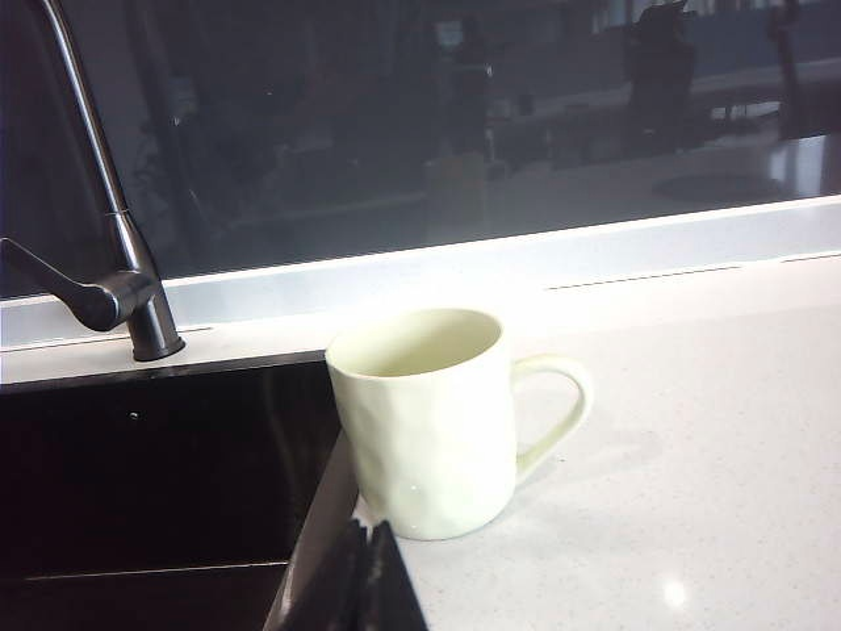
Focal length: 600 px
**Question:** Turned a quarter turn counterclockwise, would the mug near [425, 380] sit above the faucet near [129, 296] in the picture?
**Answer:** yes

**Question:** Suppose the camera were aimed squarely at the faucet near [129, 296]. Which way, right or left, should it pan to center the mug near [425, 380]?
**Answer:** right

